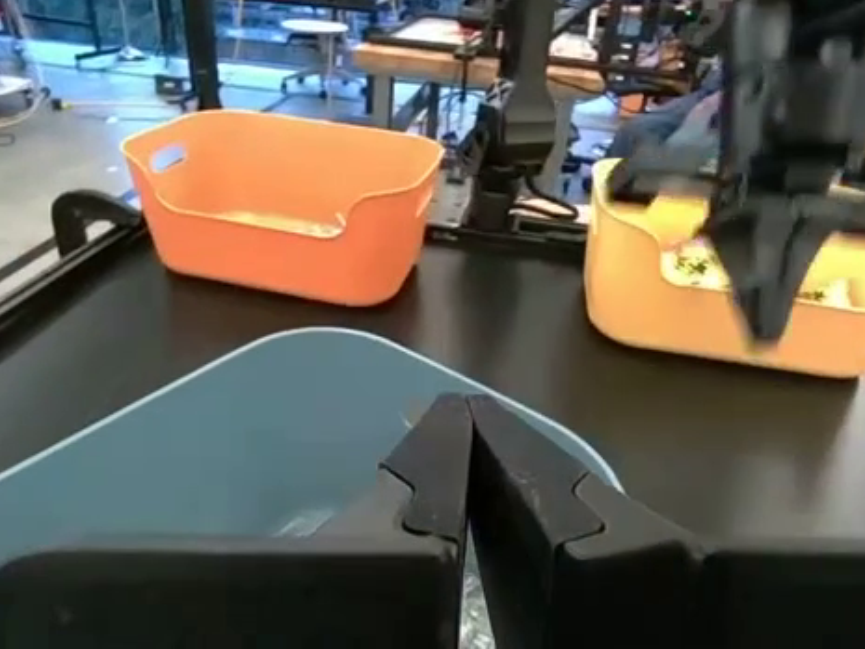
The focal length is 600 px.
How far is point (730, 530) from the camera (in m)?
0.366
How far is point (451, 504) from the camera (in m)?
0.066
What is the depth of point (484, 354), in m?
0.510
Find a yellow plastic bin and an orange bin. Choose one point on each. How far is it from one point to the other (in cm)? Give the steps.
Yellow plastic bin: at (659, 315), depth ≈ 50.4 cm
Orange bin: at (287, 196), depth ≈ 68.2 cm
Gap in the image plane ≈ 37.4 cm
Depth gap = 68.2 - 50.4 = 17.8 cm
Straight-line distance = sqrt(gap in the image plane^2 + depth gap^2) = sqrt(37.4^2 + 17.8^2) = 41.4 cm
